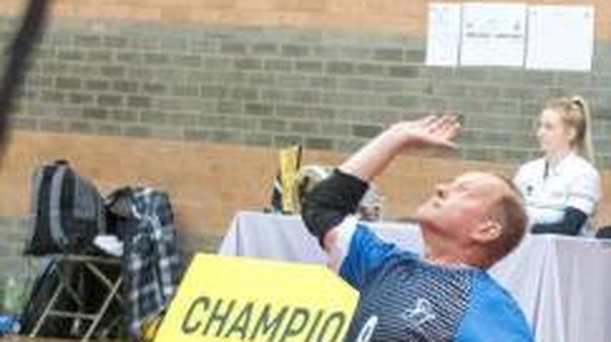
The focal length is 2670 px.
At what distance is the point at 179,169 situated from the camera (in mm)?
18774

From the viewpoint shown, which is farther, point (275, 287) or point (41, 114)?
point (41, 114)

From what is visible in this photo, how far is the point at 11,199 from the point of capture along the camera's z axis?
19584 mm

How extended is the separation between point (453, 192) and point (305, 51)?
35.1ft

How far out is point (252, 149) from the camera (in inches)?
724

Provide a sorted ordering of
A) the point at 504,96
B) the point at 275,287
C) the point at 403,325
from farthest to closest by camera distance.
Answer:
the point at 504,96 > the point at 275,287 > the point at 403,325

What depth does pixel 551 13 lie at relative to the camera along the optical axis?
17104mm

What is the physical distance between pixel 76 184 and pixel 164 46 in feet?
4.14

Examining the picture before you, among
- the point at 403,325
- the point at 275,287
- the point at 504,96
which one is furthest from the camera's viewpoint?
the point at 504,96

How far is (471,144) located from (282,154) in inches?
48.8

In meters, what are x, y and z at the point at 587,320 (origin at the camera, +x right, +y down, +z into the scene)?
(1.51, 0.80, 14.32)

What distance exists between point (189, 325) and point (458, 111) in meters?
3.39

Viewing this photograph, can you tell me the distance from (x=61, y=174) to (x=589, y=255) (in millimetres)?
5259

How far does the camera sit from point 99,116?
63.0 feet

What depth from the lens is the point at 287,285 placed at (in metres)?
14.3

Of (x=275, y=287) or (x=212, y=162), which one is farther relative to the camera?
(x=212, y=162)

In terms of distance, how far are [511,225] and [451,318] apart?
331mm

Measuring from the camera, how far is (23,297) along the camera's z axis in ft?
61.9

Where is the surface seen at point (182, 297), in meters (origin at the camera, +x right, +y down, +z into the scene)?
(-0.69, 0.71, 14.95)

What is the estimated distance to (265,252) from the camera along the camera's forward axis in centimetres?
1503

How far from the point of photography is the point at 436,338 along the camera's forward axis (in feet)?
24.0

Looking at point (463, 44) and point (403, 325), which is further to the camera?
point (463, 44)

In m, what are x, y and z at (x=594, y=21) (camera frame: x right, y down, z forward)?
(1.83, -0.95, 16.93)
